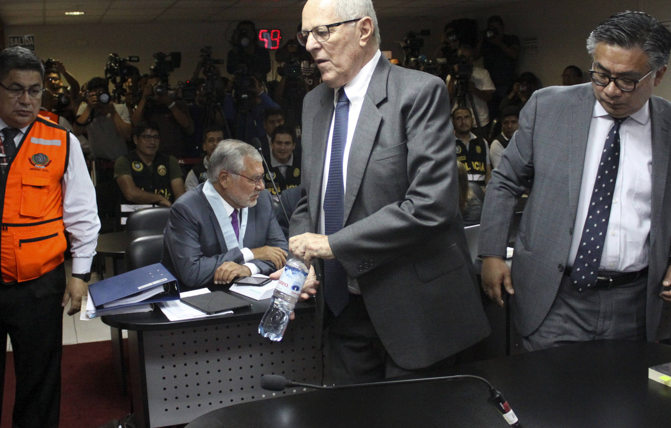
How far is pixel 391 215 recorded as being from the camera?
1.46 m

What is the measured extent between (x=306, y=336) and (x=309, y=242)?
946 mm

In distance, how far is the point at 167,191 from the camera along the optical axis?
5481mm

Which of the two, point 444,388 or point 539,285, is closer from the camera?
point 444,388

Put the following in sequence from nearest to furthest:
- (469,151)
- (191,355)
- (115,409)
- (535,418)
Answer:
(535,418)
(191,355)
(115,409)
(469,151)

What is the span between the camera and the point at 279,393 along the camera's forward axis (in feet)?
7.84

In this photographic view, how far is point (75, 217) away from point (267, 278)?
2.39ft

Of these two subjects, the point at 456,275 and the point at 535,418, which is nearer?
the point at 535,418

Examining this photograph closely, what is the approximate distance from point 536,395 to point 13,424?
1912 mm

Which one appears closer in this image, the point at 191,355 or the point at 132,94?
the point at 191,355

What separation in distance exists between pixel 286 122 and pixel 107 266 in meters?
2.89

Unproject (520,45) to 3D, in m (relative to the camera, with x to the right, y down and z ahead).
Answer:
(2.39, -2.18, 8.45)

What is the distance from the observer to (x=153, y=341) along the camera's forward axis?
2.21 metres

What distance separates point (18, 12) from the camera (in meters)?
7.43

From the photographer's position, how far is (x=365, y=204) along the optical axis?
5.06 ft

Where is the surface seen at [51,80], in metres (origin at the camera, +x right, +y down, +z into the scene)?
(-2.83, -1.34, 6.65)

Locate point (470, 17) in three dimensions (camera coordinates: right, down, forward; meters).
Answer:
(1.89, -2.76, 9.17)

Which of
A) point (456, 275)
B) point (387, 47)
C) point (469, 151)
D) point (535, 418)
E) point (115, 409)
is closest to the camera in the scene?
point (535, 418)

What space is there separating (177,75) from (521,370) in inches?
342

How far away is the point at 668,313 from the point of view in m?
2.52

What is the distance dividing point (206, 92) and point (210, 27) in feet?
12.3

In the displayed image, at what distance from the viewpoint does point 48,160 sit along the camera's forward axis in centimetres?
230

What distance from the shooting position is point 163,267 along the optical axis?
89.8 inches
